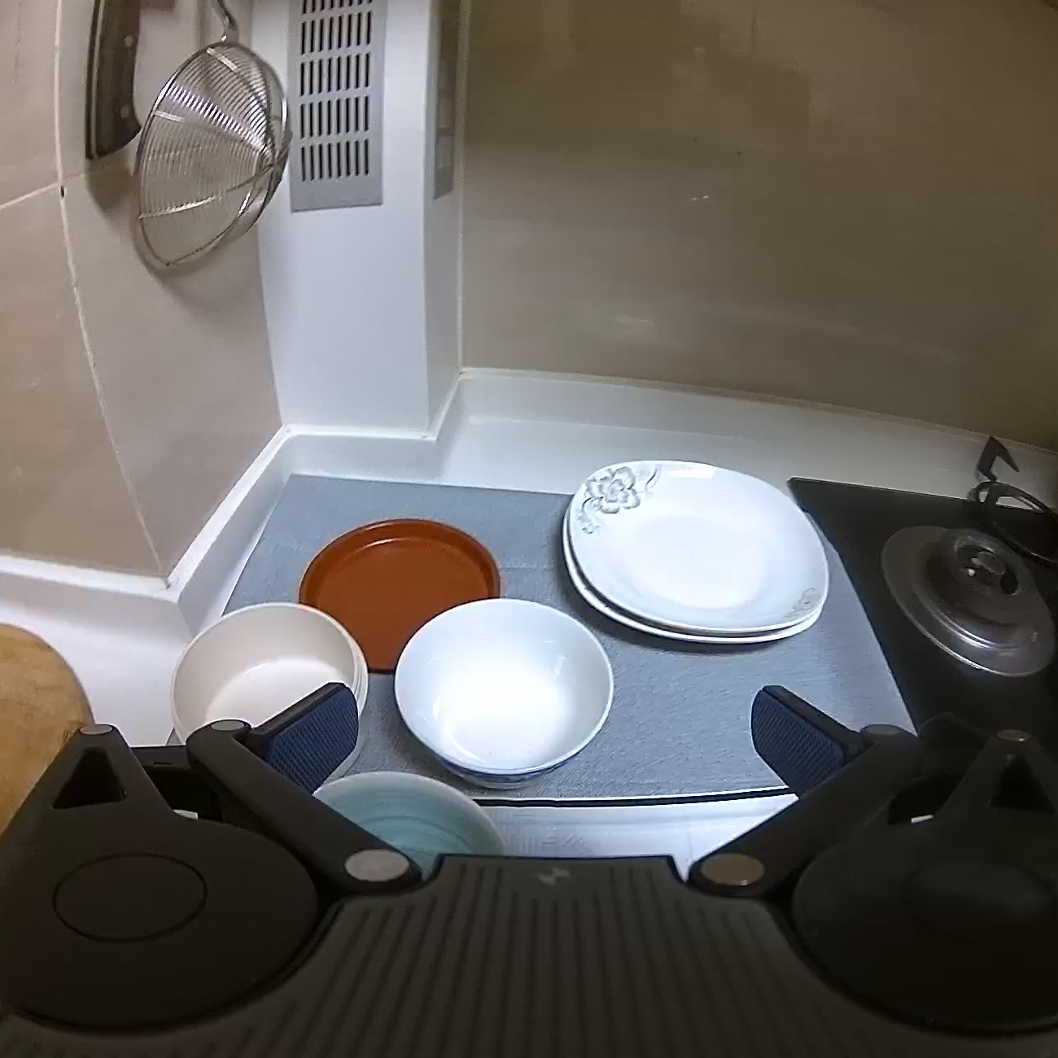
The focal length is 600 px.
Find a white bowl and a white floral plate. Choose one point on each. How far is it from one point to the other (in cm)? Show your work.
White bowl: at (500, 684), depth ~ 35.4 cm
White floral plate: at (699, 548), depth ~ 50.1 cm
Difference across the image ~ 17.2 cm
Depth difference = 50.1 - 35.4 = 14.7 cm
Total distance = sqrt(difference across the image**2 + depth difference**2) = sqrt(17.2**2 + 14.7**2) = 22.6 cm
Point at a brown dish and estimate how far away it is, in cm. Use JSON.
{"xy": [382, 578], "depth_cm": 45.0}
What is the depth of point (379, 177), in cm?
39.4
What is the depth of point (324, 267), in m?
0.443
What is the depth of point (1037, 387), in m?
0.608
